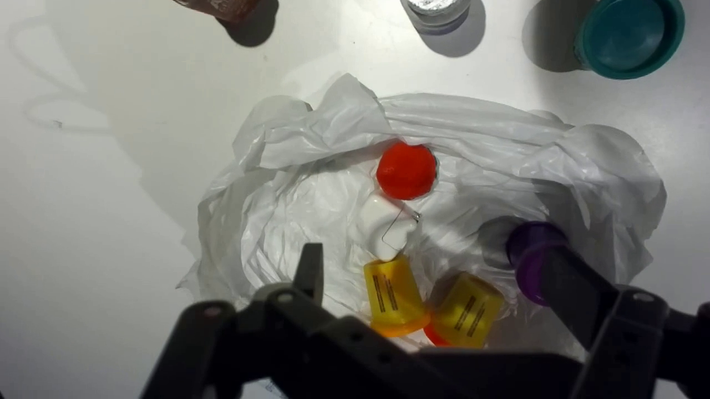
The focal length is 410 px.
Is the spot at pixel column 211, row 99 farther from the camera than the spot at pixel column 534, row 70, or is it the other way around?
The spot at pixel column 211, row 99
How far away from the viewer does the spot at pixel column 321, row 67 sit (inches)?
About 12.9 inches
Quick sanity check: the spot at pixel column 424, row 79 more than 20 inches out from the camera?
No
